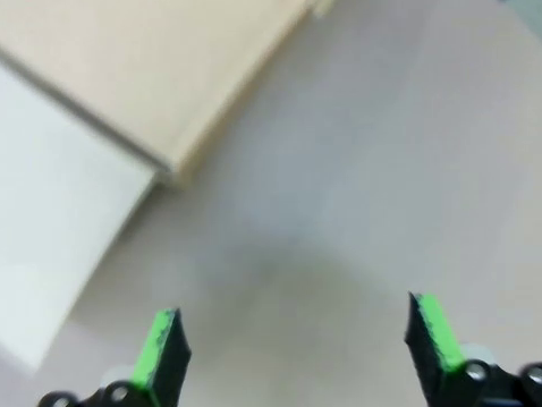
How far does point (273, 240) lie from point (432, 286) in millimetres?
125

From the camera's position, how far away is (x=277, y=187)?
27.5 cm

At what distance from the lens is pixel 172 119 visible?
0.16m

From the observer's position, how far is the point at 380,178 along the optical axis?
0.28 m

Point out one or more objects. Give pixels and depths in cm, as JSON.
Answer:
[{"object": "box", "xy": [133, 39], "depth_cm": 15.6}]

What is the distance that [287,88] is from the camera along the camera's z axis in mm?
275

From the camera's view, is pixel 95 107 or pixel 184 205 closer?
pixel 95 107

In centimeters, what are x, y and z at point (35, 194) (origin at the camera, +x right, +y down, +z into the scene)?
(-10.1, -0.5, 15.9)

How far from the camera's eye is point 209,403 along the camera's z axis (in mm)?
274

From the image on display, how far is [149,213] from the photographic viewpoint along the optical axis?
10.45 inches

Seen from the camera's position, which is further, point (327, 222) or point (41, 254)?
point (327, 222)

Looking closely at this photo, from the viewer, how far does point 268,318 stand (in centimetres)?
27.6

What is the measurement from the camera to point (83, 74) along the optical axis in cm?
15.5

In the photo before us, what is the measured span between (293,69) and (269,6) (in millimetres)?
113

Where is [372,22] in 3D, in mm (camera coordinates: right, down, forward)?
(75, -136, 281)

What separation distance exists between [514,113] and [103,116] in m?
0.30

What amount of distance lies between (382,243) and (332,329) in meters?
0.07
